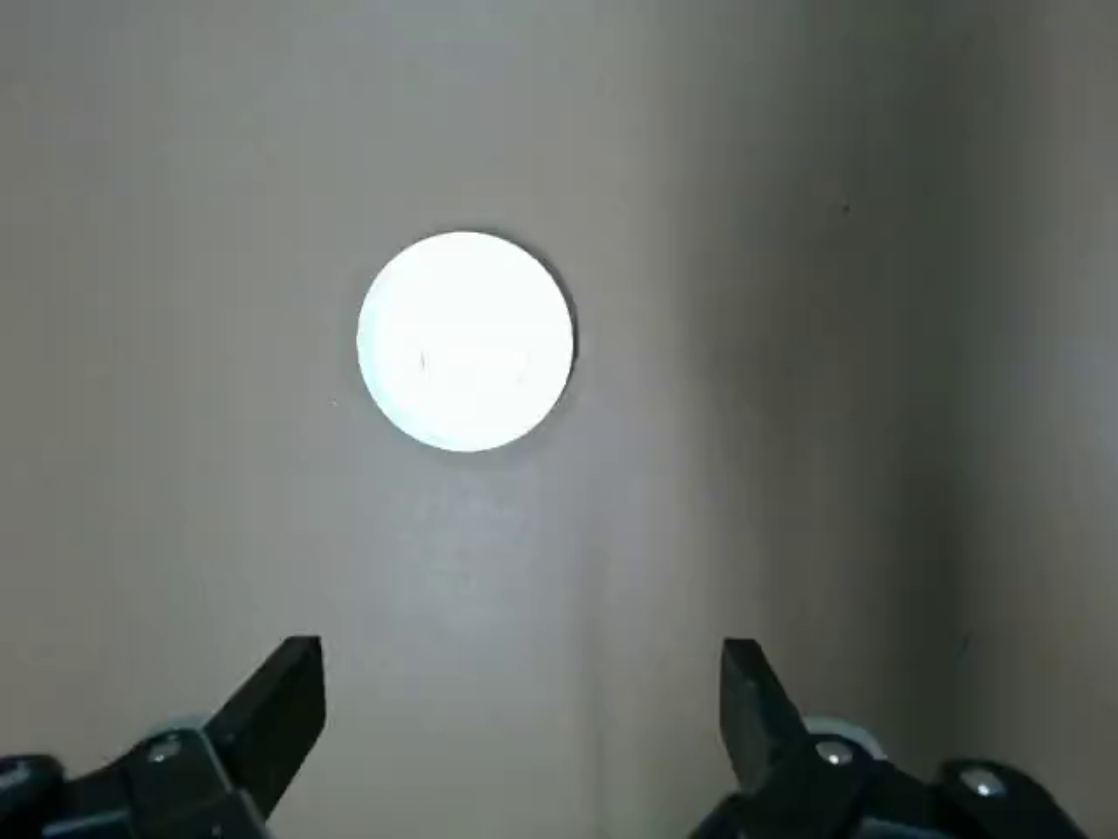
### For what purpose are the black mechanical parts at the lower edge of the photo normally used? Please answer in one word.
Gripping

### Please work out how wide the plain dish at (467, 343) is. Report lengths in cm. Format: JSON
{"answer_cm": 19}

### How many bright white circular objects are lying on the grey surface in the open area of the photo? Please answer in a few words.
One white circular object.

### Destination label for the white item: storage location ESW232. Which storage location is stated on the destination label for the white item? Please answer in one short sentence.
The stated storage location is ESW232.

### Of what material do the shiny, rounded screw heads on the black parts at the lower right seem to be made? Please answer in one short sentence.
The screw heads seem to be made of metal.

